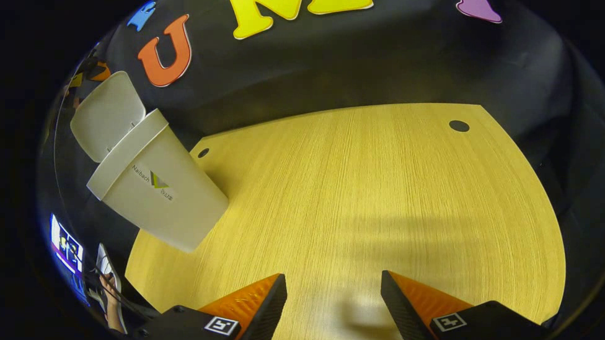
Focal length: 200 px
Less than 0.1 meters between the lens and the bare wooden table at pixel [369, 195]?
no

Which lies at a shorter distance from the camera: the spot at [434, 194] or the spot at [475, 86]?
the spot at [434, 194]

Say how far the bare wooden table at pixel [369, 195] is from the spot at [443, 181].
0.146 meters

